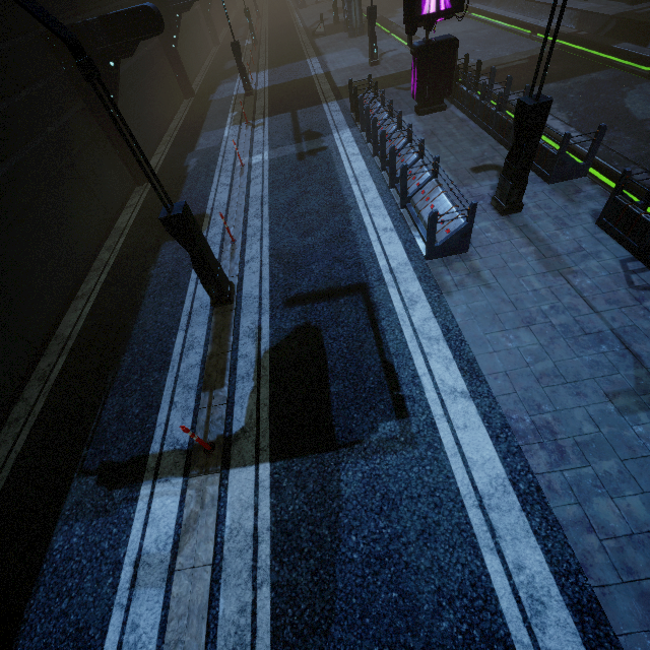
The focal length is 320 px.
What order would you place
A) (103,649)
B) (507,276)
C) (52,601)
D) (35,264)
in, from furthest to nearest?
(35,264), (507,276), (52,601), (103,649)

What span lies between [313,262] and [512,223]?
507 cm

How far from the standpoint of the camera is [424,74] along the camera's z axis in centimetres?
1219

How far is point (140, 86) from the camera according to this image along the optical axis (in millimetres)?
16219

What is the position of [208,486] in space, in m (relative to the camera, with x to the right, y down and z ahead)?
(-1.89, 2.63, 5.28)

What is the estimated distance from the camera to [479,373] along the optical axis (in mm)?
5742

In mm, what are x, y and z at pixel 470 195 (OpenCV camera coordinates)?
(4113, -3654, 9172)

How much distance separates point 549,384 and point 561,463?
1296 millimetres

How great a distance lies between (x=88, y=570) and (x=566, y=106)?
21141 mm

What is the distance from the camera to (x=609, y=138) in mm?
11781

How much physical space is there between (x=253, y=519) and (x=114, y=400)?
4.03 metres

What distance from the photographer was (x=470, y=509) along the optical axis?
4.50 m

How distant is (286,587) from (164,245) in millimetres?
9672

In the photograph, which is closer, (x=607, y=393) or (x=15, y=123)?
(x=607, y=393)

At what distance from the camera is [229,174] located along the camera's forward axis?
1294 cm

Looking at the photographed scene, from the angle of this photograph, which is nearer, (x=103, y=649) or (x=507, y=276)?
(x=103, y=649)

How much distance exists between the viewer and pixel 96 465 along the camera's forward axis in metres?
5.88

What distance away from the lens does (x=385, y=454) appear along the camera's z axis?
5148mm

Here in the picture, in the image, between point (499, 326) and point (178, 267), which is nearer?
point (499, 326)

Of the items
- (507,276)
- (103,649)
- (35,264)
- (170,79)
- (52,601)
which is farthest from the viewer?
(170,79)

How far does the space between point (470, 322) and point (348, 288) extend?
2.74m

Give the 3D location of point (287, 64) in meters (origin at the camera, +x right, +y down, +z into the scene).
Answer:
(-2.61, -18.32, 22.86)

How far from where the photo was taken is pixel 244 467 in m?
5.40
